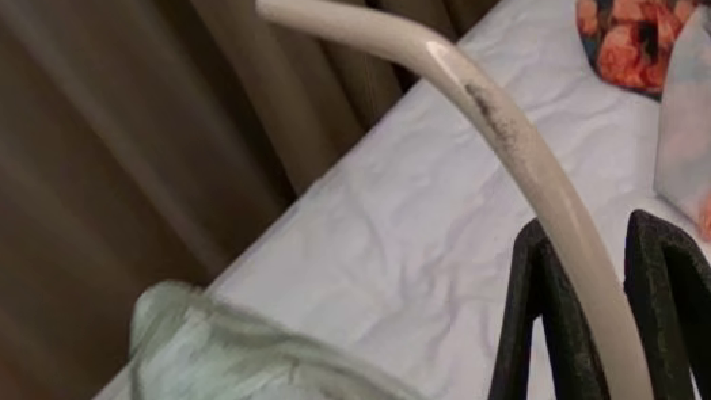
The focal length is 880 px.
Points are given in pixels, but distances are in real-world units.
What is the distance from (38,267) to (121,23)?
44.9 cm

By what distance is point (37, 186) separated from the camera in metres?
1.627

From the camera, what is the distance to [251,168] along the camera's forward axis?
183.2 cm

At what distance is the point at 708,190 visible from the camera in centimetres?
69.7

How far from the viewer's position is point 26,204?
1.620 meters

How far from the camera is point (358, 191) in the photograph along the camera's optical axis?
2.967 feet

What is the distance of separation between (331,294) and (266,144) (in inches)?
42.74

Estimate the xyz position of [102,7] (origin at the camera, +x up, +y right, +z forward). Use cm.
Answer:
(32.3, -41.5, 163.2)

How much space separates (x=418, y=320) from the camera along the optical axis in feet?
2.425

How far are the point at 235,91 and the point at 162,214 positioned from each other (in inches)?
10.99

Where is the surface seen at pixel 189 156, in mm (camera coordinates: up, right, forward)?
(78, -301, 1759)

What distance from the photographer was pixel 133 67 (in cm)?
167.5

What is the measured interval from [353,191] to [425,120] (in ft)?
0.400

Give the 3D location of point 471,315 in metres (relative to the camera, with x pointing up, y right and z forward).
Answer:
(-0.096, 0.097, 0.718)

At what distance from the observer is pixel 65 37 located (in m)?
1.598

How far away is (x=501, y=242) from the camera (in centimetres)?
78.2

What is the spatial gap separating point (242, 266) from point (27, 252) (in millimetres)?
885
